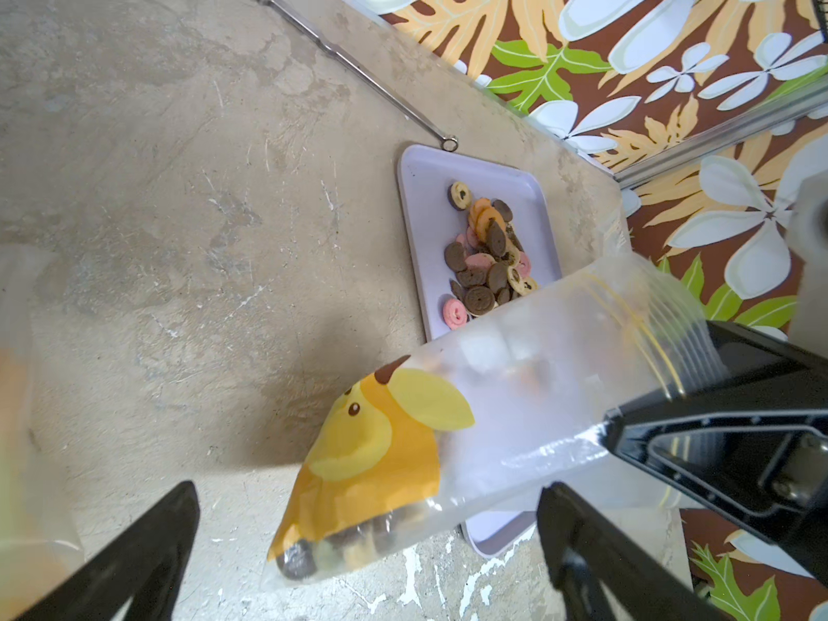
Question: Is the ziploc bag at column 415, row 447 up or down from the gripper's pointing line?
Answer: It's down.

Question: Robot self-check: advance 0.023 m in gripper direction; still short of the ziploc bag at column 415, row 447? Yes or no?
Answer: yes

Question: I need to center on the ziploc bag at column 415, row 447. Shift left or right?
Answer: Looks like right.

